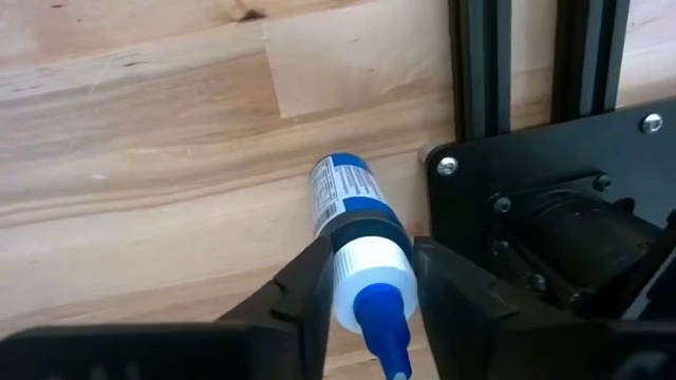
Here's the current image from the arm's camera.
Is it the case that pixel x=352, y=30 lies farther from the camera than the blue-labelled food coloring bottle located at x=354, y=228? yes
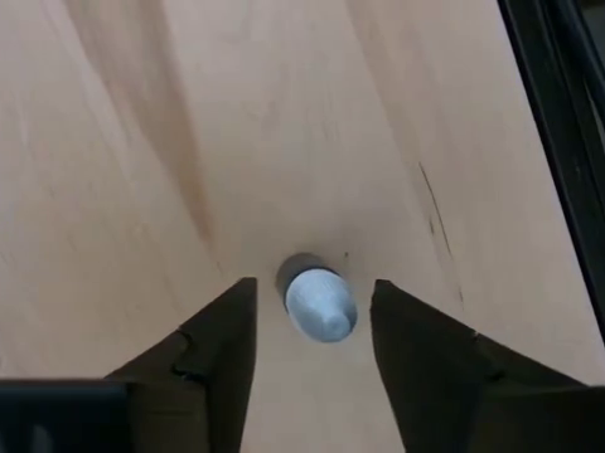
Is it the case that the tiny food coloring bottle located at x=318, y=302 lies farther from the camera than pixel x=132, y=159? no
